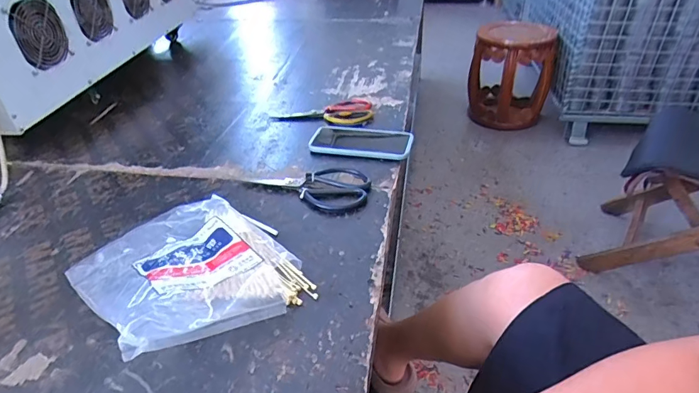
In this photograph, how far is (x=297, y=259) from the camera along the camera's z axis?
50.2cm

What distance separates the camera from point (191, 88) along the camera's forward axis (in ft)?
3.290

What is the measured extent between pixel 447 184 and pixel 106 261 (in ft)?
3.909

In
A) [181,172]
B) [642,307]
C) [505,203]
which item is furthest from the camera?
[505,203]

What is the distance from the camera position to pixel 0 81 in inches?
27.31

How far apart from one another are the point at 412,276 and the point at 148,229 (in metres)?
0.796

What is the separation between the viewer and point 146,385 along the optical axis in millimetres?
399

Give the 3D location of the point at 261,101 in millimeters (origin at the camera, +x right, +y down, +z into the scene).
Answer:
(-187, -203, 916)

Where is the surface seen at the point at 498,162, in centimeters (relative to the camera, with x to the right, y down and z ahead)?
(55.1, -12.5, 159.2)

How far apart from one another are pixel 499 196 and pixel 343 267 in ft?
3.541

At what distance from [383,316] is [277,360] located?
463 mm

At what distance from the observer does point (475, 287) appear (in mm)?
534

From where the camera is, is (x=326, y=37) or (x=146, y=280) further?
(x=326, y=37)

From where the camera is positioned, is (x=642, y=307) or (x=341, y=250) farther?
(x=642, y=307)

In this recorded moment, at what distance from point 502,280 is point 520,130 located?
140.7 centimetres

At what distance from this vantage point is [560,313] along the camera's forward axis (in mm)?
439

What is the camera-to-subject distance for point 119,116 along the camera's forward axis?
890mm

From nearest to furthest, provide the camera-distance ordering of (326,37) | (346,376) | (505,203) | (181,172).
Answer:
(346,376) < (181,172) < (326,37) < (505,203)

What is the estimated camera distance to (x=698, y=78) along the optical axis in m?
1.473

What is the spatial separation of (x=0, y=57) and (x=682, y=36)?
1.827 meters

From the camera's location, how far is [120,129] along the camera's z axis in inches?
32.93

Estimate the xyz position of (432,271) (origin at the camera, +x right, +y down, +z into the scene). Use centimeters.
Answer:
(23.7, 21.4, 122.6)
